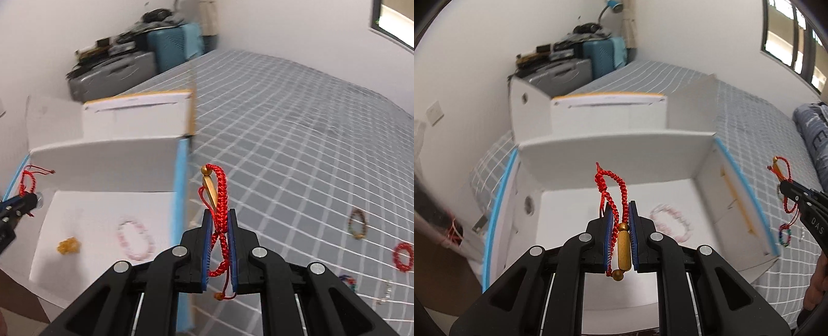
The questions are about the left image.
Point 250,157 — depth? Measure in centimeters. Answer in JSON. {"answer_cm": 41.0}
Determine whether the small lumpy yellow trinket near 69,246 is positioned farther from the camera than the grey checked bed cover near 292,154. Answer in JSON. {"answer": false}
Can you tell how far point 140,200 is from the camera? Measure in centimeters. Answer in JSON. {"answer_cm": 32.3}
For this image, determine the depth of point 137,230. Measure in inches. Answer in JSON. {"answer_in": 11.0}
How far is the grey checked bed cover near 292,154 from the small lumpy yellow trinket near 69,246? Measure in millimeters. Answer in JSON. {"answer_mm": 516}
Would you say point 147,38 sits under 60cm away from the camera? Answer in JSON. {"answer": false}
